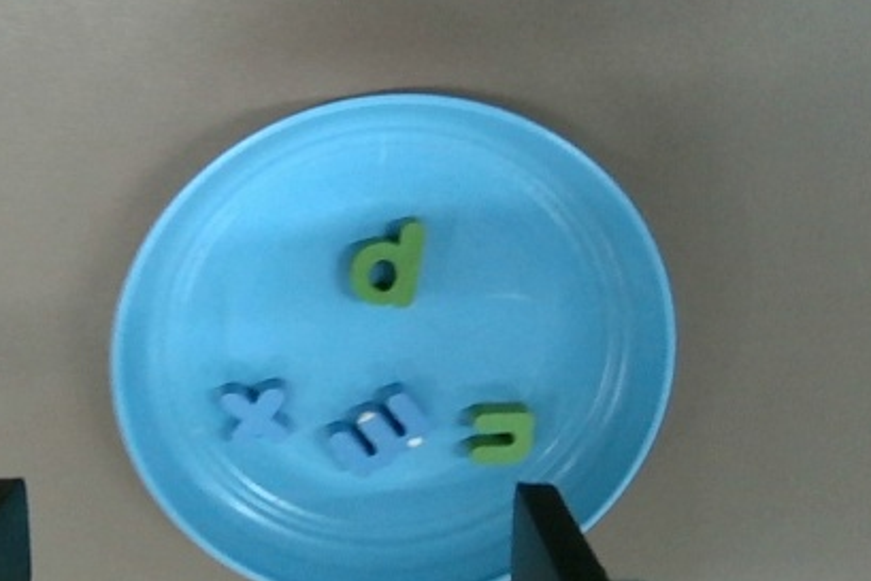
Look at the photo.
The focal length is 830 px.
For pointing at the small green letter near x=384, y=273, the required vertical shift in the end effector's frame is up.
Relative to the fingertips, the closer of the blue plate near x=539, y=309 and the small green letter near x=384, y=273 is the small green letter.
